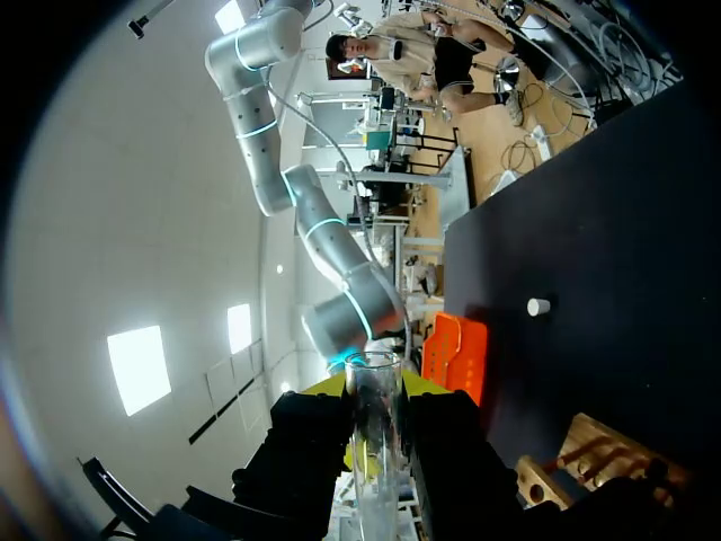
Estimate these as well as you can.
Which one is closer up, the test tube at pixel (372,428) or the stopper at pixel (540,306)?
The test tube is in front.
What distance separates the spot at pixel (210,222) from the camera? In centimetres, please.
I'd estimate 211.8 centimetres.
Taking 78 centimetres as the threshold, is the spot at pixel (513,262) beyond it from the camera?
no
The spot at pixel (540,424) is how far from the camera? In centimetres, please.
The spot at pixel (540,424) sits about 22.2 centimetres away.
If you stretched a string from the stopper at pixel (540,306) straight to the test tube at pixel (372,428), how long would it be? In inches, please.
Just about 10.1 inches.
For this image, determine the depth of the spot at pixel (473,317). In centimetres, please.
Looks like 47.6 centimetres.
